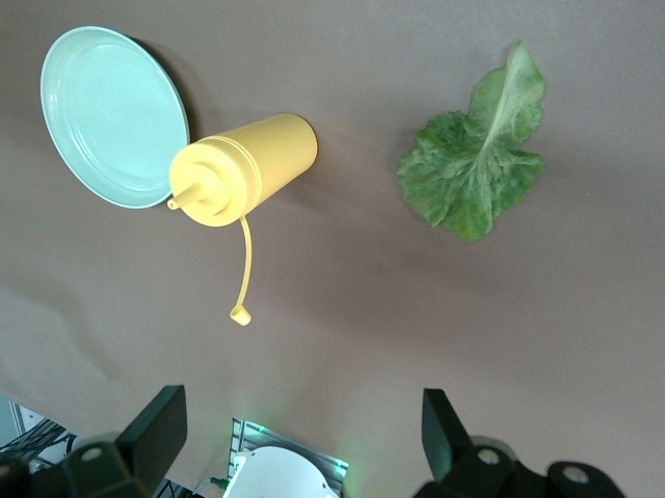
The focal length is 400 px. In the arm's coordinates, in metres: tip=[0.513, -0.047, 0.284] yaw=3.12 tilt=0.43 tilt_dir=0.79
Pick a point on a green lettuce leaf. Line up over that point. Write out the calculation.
Green lettuce leaf: at (468, 171)
Spot straight below the gripper: (404, 200)
Offset right in the image ≈ 0.058 m
Offset up in the image ≈ 0.036 m
Image right, in the arm's axes = (cos(yaw), sin(yaw)) = (cos(3.12), sin(3.12)) = (-1.000, 0.022)
Image up, in the arm's axes = (-sin(yaw), cos(yaw)) = (-0.022, -1.000)
Move = offset right * image right + offset up * image up = 0.058 * (-1.000, 0.022) + 0.036 * (-0.022, -1.000) = (-0.059, -0.035) m
New position = tip + move = (0.513, -0.047) + (-0.059, -0.035) = (0.454, -0.082) m
Distance to move = sqrt((-0.059)^2 + (-0.035)^2) = 0.069 m
Lined up to begin with (within 0.02 m)? 0.069 >= 0.02, so no
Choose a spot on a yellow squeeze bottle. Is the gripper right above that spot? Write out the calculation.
Yellow squeeze bottle: at (222, 175)
Spot straight below the gripper: (404, 200)
Offset right in the image ≈ -0.106 m
Offset up in the image ≈ 0.056 m
Image right, in the arm's axes = (cos(yaw), sin(yaw)) = (cos(3.12), sin(3.12)) = (-1.000, 0.022)
Image up, in the arm's axes = (-sin(yaw), cos(yaw)) = (-0.022, -1.000)
Move = offset right * image right + offset up * image up = -0.106 * (-1.000, 0.022) + 0.056 * (-0.022, -1.000) = (0.105, -0.058) m
New position = tip + move = (0.513, -0.047) + (0.105, -0.058) = (0.618, -0.105) m
Distance to move = sqrt(0.105^2 + (-0.058)^2) = 0.120 m
Lined up (within 0.02 m)? 0.120 >= 0.02, so no
